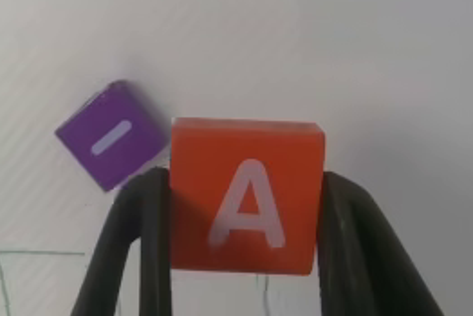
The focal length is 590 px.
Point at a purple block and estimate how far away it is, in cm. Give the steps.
Location: (114, 138)
Endpoints: (79, 163), (145, 110)
Size in pixels = sqrt((145 - 79)^2 + (163 - 110)^2) = 85 px
Physical size: about 3.1 cm
Distance from the camera = focal length * physical size / size in pixels = 590 * 3.1 / 85 = 21.5 cm
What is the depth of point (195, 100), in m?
0.222
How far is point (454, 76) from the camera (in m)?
0.213
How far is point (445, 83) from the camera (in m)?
0.214
